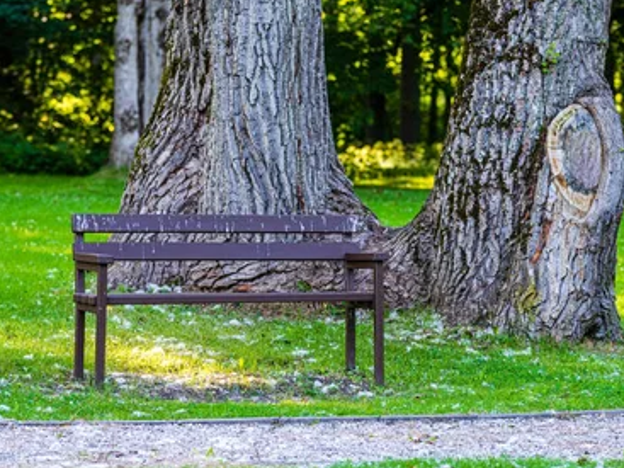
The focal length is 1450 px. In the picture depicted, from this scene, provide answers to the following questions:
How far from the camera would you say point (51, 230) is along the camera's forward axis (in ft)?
72.7

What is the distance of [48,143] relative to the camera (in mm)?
41131

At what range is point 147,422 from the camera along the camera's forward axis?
29.0ft

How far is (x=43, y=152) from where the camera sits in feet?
130

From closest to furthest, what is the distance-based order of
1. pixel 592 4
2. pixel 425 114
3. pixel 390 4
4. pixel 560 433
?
pixel 560 433 → pixel 592 4 → pixel 390 4 → pixel 425 114

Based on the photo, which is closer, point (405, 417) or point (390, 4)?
point (405, 417)

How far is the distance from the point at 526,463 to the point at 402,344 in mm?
4765

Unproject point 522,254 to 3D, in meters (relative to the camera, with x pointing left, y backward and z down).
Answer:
(-1.83, -12.62, 0.18)

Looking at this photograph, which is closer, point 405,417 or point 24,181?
point 405,417

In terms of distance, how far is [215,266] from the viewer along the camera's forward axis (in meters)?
14.2

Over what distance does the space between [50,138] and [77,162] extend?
122 inches

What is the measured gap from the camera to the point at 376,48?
36.2 meters

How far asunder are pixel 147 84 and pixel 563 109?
20970 mm

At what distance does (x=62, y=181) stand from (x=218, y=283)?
21.6 metres

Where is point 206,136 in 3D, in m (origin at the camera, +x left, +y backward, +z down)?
(1.05, -14.47, -0.97)

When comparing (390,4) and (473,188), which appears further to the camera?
(390,4)

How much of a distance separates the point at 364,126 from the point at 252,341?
110 feet

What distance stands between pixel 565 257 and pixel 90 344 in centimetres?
412

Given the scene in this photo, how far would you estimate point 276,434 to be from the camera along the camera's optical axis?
857cm

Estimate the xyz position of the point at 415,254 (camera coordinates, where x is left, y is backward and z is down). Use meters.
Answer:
(-0.98, -13.74, 0.19)

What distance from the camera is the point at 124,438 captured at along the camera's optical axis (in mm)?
8382

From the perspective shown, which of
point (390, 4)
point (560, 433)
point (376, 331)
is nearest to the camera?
point (560, 433)

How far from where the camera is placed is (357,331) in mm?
13161
